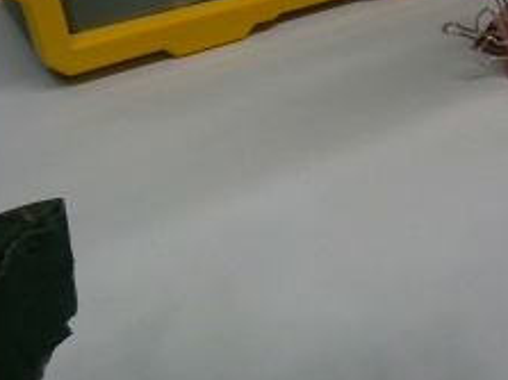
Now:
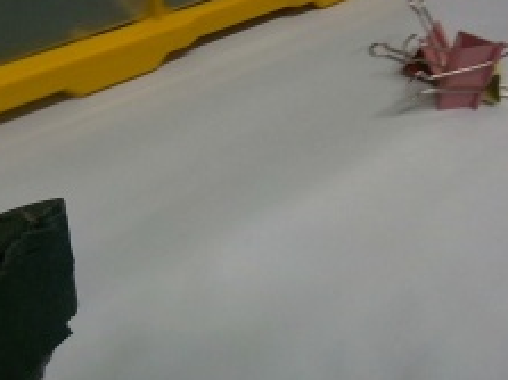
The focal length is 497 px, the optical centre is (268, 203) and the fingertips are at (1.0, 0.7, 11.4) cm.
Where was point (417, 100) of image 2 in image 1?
[488, 70]
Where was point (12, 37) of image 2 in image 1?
[127, 0]
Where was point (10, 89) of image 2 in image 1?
[122, 44]
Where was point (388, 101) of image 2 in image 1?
[457, 70]
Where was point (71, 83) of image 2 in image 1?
[171, 43]
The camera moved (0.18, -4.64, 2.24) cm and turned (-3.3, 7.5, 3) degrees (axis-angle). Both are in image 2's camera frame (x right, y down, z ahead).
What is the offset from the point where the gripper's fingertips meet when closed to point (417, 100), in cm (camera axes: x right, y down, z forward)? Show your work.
Same point in image 1: (488, 70)
Lens distortion: small
Corrected for the turn = (488, 70) rotated by (3.3, -7.5, -3) degrees = (410, 36)
Shift in y = 36 - 100 = -64 px
Pixels from centre = 36 - 203 = -167 px
Depth = (focal length * move down - pixels from centre * move ahead) / shift = (497 * (-4.64) - (-167) * 2.24) / (-64) = (-2306.08 - (-374.08)) / (-64) = -1932 / (-64) = 30.2 cm
Right of the camera = (x - centre x) * depth / focal length = (417 - 268) * 30.2 / 497 = 9.1 cm
Down from the camera = (y - centre y) * depth / focal length = (100 - 203) * 30.2 / 497 = -6.3 cm
From the fingertips = (right, down, depth) - fingertips = (9.1, -6.3, 30.2) - (1.0, 0.7, 11.4) = (8.1, -7.0, 18.8) cm
Between the fingers? no
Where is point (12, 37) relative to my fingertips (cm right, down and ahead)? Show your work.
Same point in image 1: (127, 0)
Lens distortion: small
Corrected for the turn = (127, 0) rotated by (3.3, -7.5, -3) degrees = (36, -35)
Shift in y = -35 - 37 = -72 px
Pixels from centre = -35 - 203 = -238 px
Depth = (focal length * move down - pixels from centre * move ahead) / shift = (497 * (-4.64) - (-238) * 2.24) / (-72) = (-2306.08 - (-533.12)) / (-72) = -1772.96 / (-72) = 24.6 cm
Right of the camera: about -12.8 cm
Down from the camera: about -8.3 cm
From the fingertips = (right, down, depth) - fingertips = (-12.8, -8.3, 24.6) - (1.0, 0.7, 11.4) = (-13.8, -9.0, 13.2) cm
Between the fingers? no
